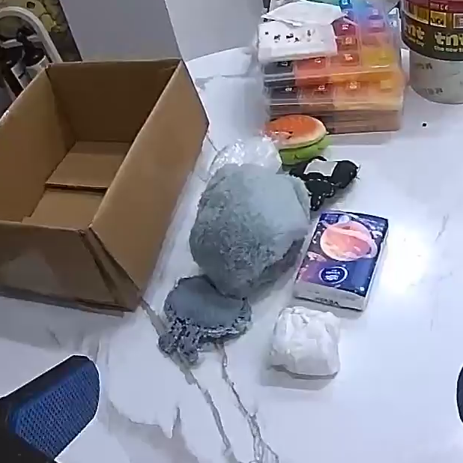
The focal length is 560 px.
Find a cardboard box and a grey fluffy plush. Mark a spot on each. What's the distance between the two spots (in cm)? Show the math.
Cardboard box: pixel (63, 207), depth ≈ 50.4 cm
Grey fluffy plush: pixel (254, 213), depth ≈ 37.1 cm
Difference across the image ≈ 18.7 cm
Depth difference = 50.4 - 37.1 = 13.3 cm
Straight-line distance = √(difference across the image² + depth difference²) = √(18.7² + 13.3²) = 22.9 cm
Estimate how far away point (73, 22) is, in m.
1.159
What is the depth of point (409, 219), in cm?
44.3
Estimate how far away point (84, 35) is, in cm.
118.5
